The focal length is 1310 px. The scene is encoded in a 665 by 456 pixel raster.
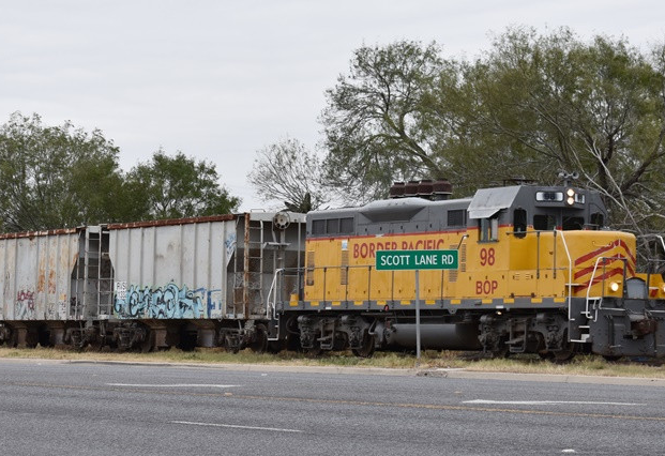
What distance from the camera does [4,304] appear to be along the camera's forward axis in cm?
4265

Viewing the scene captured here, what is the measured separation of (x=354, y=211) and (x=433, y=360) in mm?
4535

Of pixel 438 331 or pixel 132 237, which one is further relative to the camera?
pixel 132 237

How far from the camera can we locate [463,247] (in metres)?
29.5

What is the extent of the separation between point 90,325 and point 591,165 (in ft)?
51.8

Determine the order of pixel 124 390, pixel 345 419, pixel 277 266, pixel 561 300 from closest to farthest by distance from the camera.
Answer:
1. pixel 345 419
2. pixel 124 390
3. pixel 561 300
4. pixel 277 266

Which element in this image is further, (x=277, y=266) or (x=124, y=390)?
(x=277, y=266)

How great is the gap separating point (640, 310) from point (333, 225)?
8271mm

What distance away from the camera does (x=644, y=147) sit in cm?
3794

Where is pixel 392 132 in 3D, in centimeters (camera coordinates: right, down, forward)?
(246, -394, 5394)

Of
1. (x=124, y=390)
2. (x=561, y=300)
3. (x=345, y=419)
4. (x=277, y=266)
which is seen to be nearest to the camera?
(x=345, y=419)

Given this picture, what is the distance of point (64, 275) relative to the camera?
39.7 m

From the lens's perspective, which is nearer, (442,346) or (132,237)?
(442,346)

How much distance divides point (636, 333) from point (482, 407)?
12445 millimetres

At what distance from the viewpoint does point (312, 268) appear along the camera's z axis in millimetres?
33255

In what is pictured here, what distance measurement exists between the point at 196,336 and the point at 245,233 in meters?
4.61

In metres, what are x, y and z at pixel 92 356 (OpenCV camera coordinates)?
(-6.60, 3.55, 35.81)

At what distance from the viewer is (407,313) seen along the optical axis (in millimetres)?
31237

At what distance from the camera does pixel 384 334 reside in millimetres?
31386

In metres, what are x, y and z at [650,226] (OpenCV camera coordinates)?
(8.50, -0.04, 35.41)

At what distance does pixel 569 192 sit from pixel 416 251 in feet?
11.5

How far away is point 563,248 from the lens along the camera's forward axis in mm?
27818

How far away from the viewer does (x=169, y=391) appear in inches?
789
